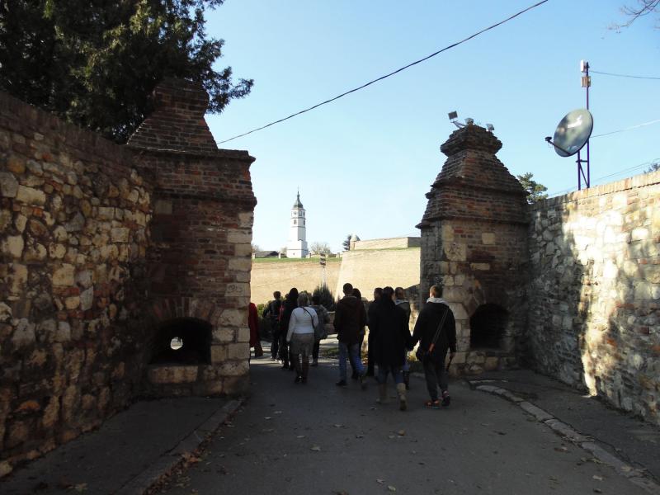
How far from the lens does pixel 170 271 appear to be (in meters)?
7.30

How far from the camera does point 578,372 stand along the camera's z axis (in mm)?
8320

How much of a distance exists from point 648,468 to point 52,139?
6.74 meters

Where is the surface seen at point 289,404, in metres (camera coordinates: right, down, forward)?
(-0.59, 2.31, 7.39)

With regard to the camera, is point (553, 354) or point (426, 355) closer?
point (426, 355)

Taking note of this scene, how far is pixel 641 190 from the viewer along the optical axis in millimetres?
6844

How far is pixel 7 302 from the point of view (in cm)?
436

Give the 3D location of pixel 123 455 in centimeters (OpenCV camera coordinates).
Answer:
(-198, 200, 482)

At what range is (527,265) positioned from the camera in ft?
33.1

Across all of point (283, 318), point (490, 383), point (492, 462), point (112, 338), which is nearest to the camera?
point (492, 462)

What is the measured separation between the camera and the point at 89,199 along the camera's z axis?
560 centimetres

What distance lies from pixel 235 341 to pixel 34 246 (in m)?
3.39

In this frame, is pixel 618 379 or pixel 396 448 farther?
pixel 618 379

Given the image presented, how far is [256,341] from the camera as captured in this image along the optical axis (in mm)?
11508

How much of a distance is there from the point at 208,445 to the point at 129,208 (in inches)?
123

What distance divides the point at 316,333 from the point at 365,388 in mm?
1596

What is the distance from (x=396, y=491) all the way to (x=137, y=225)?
4.61 metres

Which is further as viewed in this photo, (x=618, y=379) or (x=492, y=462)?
(x=618, y=379)

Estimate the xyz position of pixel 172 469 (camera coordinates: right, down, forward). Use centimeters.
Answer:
(-145, 203, 461)

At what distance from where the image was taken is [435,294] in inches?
296

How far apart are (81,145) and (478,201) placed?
279 inches

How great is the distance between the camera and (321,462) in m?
5.04

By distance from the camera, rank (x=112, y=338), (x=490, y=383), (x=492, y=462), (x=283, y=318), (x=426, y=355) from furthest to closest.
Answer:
(x=283, y=318), (x=490, y=383), (x=426, y=355), (x=112, y=338), (x=492, y=462)
